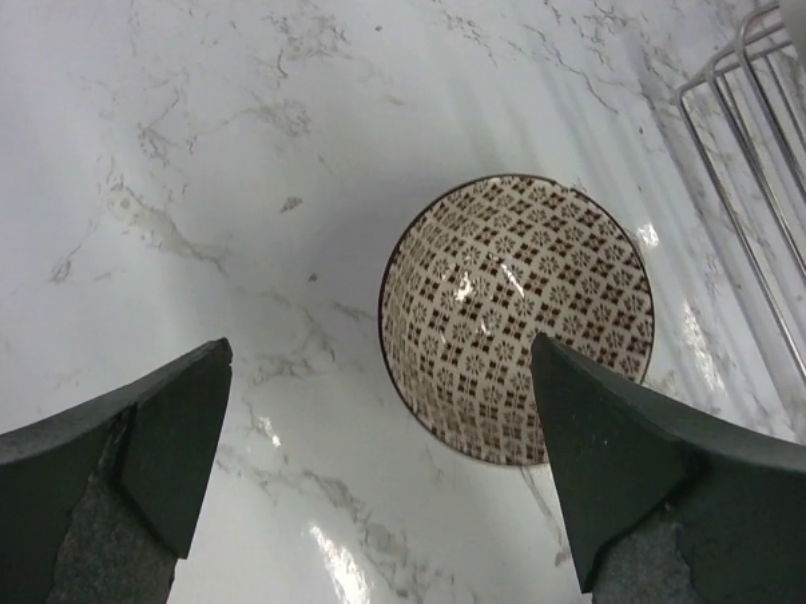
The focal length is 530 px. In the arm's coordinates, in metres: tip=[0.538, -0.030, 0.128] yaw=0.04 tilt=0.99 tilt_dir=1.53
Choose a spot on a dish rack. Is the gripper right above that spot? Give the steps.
Dish rack: at (745, 99)
Spot straight below the gripper: (358, 346)
Error right in the image: about 0.224 m
Error up in the image: about 0.139 m
Image right, in the arm's axes = (cos(yaw), sin(yaw)) = (cos(0.04), sin(0.04)) = (0.999, 0.040)
Image up, in the arm's axes = (-sin(yaw), cos(yaw)) = (-0.040, 0.999)
Move = error right * image right + error up * image up = 0.224 * (0.999, 0.040) + 0.139 * (-0.040, 0.999) = (0.218, 0.148) m
New position = tip + move = (0.538, -0.030) + (0.218, 0.148) = (0.756, 0.118) m
Distance to move = sqrt(0.218^2 + 0.148^2) = 0.263 m
Lined up (within 0.02 m)? 0.263 >= 0.02, so no
